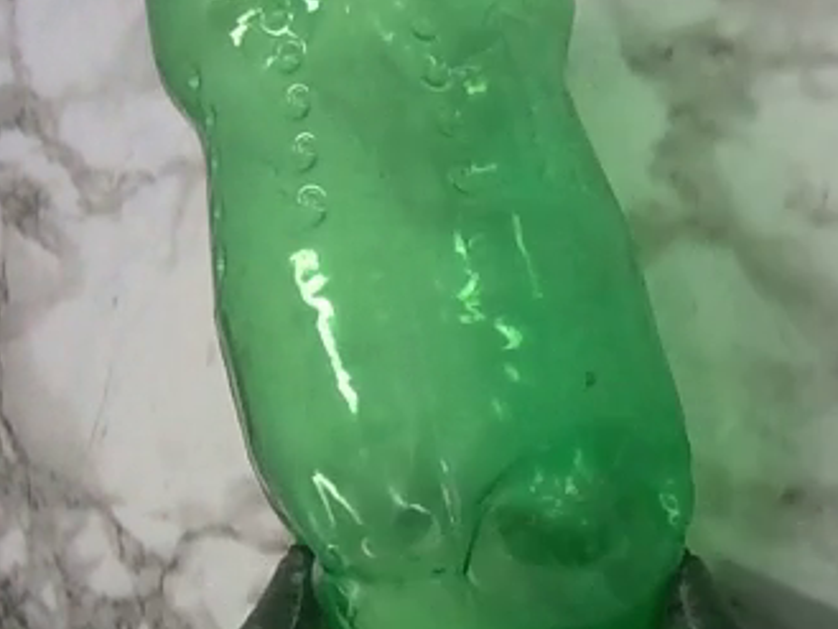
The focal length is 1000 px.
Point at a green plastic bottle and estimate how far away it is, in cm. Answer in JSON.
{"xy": [447, 365], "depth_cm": 11.9}
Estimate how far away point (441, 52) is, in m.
0.12
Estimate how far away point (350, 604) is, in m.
0.12
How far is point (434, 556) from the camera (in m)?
0.12
